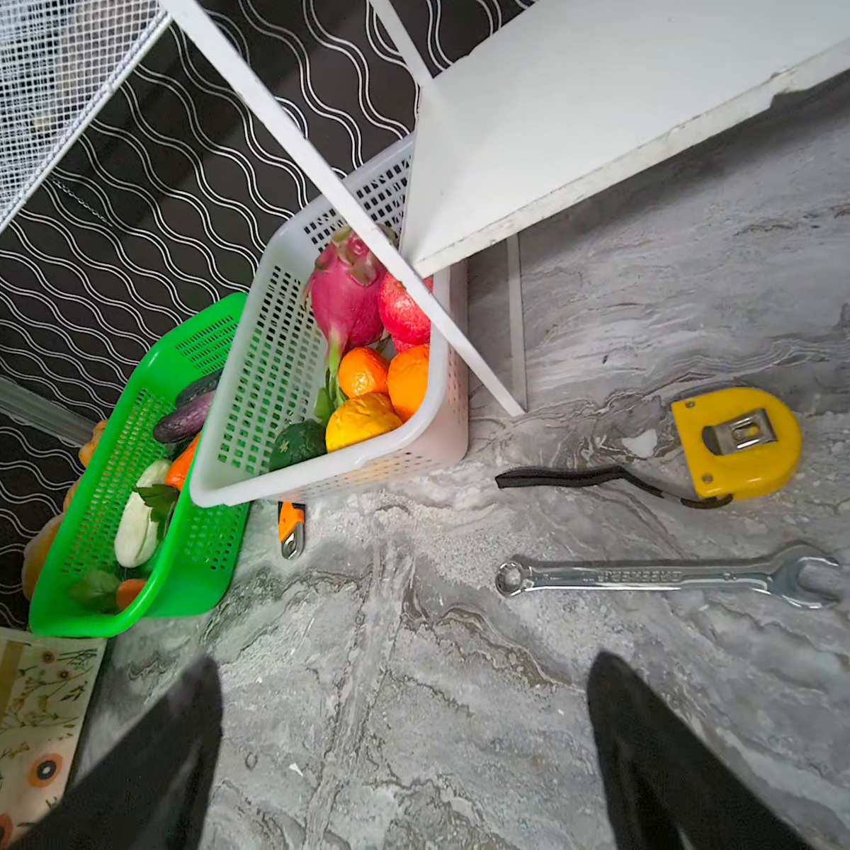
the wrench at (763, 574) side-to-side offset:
7.3 in right
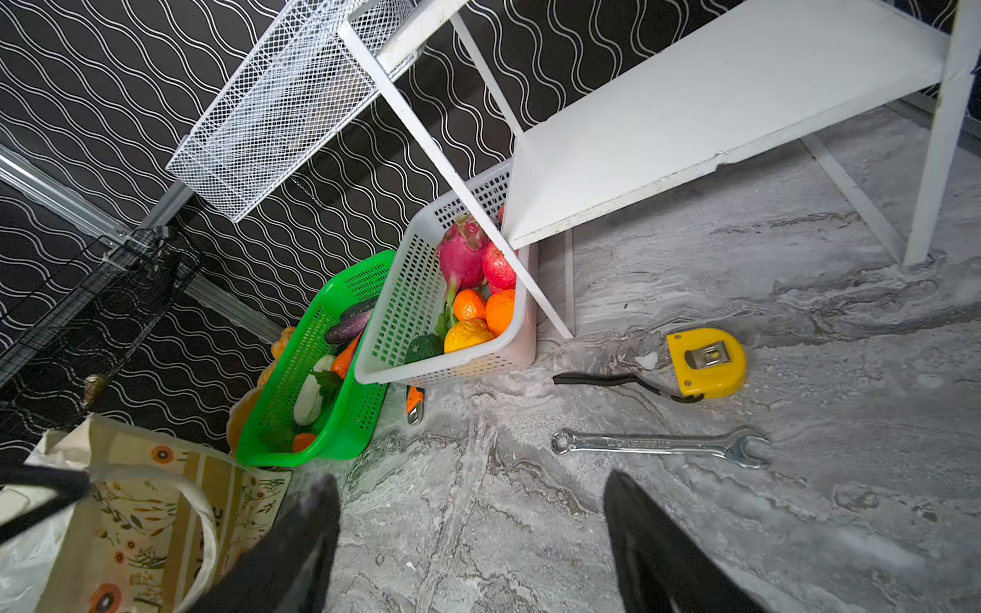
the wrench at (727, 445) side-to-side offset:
8.2 in right
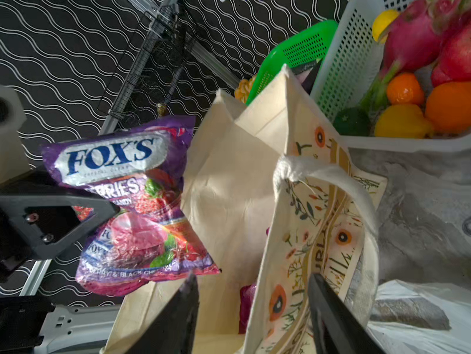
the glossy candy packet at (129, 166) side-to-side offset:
3.7 in left
